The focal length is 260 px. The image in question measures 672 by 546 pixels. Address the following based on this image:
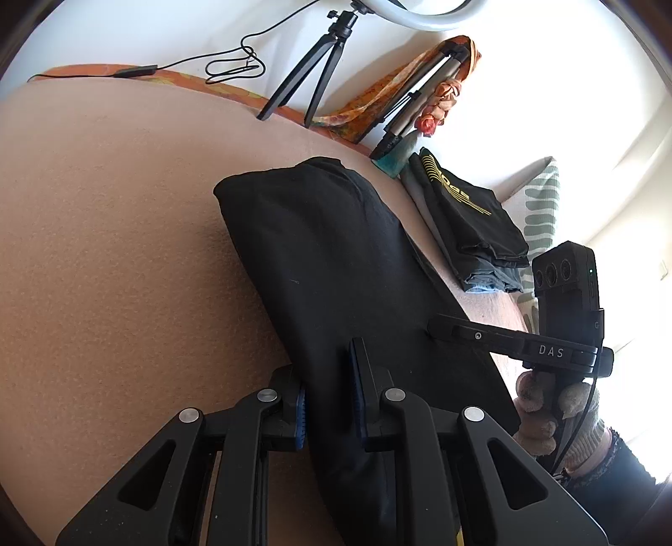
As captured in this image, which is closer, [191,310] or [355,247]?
[191,310]

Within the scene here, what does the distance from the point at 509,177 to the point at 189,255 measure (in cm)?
87.2

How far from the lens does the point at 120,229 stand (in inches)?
4.58

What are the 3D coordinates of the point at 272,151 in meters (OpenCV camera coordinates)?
(-0.064, -0.142, 0.260)

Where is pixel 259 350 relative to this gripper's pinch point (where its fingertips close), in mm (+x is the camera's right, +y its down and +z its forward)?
(-39, 5, 4)

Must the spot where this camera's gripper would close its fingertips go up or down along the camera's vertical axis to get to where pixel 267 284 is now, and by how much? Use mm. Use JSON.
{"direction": "up", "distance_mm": 32}

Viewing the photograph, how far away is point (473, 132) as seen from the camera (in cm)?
49.0

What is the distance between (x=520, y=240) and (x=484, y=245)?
7.60 inches

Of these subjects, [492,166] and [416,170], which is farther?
[492,166]

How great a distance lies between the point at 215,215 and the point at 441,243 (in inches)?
12.64

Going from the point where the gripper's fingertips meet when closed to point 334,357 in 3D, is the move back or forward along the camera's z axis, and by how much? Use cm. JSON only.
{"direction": "back", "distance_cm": 1.9}

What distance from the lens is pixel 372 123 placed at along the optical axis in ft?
1.377

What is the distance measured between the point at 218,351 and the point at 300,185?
0.357 ft

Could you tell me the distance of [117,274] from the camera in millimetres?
104

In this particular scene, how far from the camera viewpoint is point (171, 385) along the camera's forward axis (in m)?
0.096

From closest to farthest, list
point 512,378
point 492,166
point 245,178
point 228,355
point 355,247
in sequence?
point 228,355, point 245,178, point 355,247, point 512,378, point 492,166

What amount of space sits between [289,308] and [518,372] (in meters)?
0.456

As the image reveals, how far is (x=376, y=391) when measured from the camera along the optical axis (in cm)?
8.1

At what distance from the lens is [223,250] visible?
15.5cm

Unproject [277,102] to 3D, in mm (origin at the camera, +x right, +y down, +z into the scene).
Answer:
(-71, -238, 286)

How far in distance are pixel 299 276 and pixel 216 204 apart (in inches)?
3.98

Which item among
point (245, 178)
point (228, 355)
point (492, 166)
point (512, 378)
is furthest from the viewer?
point (492, 166)

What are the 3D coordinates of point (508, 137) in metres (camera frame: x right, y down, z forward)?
(0.481, -0.382, 0.498)

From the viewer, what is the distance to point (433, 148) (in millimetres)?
526

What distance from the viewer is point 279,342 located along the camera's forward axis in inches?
5.68

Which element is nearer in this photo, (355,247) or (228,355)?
(228,355)

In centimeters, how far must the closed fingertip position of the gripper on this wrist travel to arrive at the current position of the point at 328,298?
2.5
